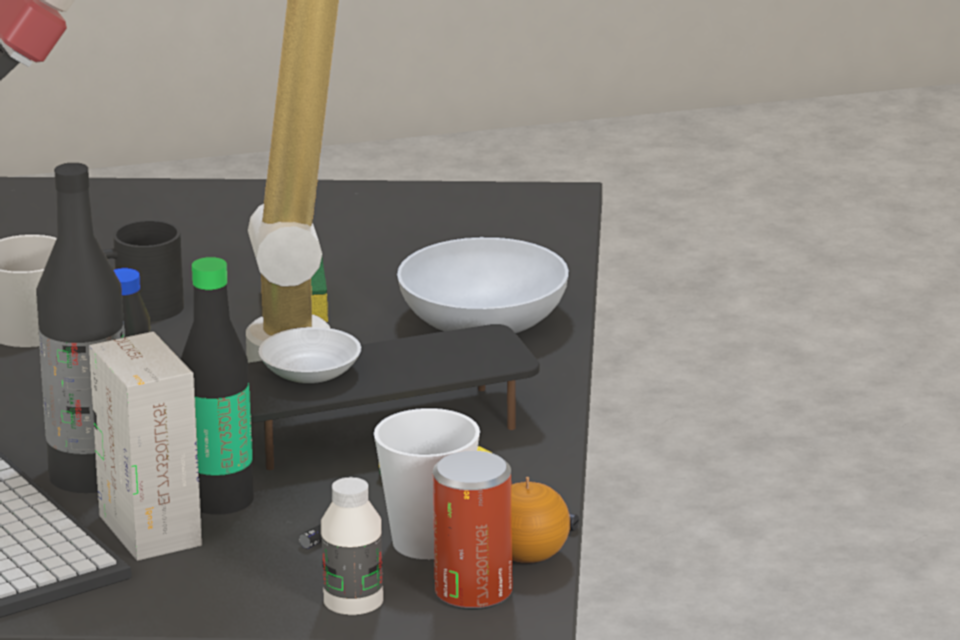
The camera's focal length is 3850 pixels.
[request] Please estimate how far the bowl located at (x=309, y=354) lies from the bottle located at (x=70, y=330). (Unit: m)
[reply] 0.27
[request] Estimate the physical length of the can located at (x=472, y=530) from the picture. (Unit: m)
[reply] 0.13
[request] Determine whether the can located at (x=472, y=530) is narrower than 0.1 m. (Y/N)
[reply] Y
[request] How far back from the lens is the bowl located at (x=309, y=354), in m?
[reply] 3.56
